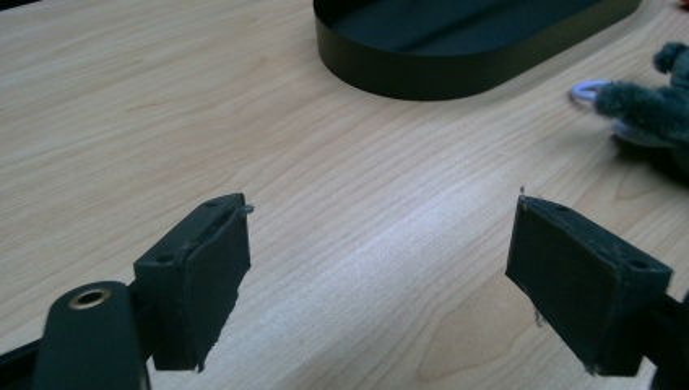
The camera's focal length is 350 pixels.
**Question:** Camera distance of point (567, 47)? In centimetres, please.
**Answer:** 25 cm.

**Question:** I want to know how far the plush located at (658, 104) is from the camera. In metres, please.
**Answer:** 0.15 m.

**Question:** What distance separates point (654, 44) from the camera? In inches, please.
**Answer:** 10 in.

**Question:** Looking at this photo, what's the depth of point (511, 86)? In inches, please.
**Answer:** 9 in.

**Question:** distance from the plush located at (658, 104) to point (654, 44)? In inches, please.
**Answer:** 6 in.

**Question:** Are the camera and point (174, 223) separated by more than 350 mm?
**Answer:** No.

